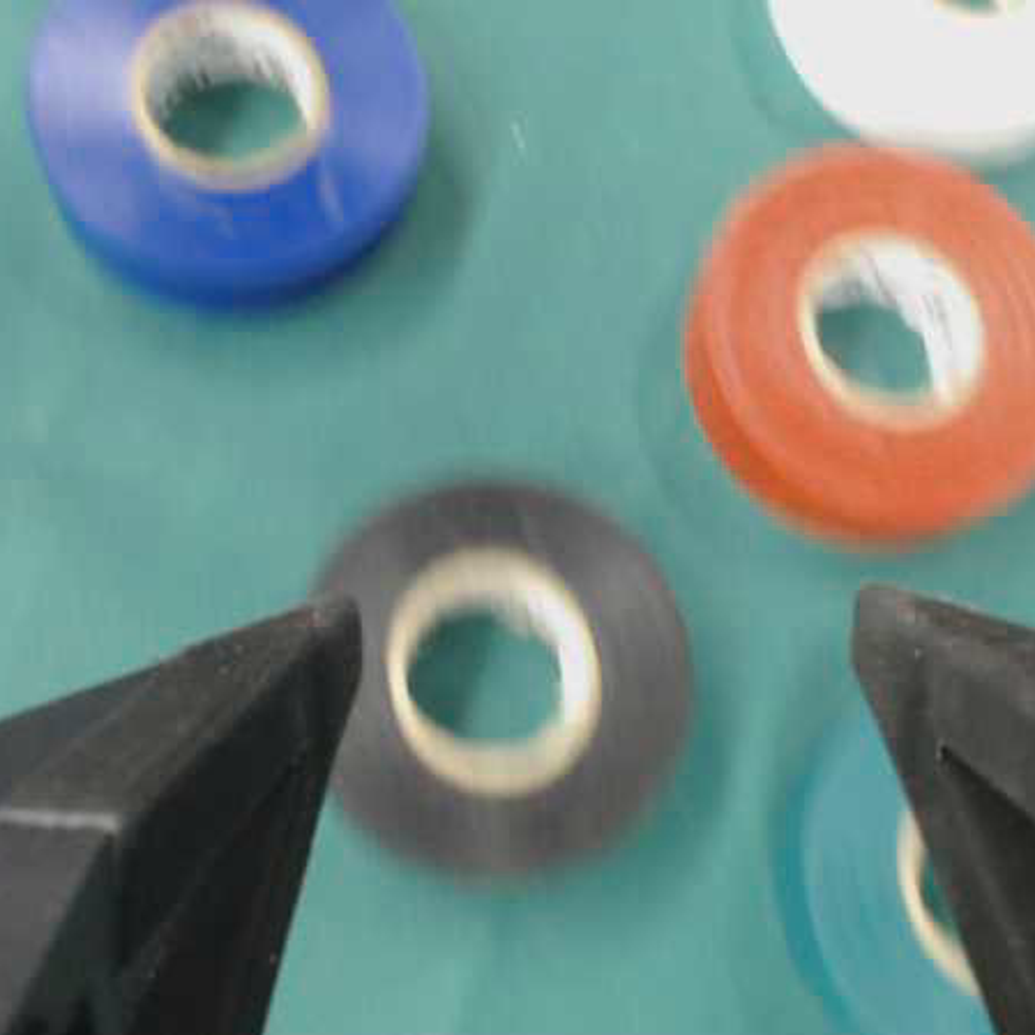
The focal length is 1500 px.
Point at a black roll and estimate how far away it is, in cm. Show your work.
Pixel: (501, 674)
Edges: (494, 484), (522, 872)
Size in pixels = √((522 - 494)² + (872 - 484)²) = 389 px
True size ≈ 6.9 cm
Depth = focal length · true size / size in pixels = 1500 · 6.9 / 389 = 26.6 cm
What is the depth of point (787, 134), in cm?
31.8
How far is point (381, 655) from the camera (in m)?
0.260
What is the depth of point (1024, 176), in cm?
32.2
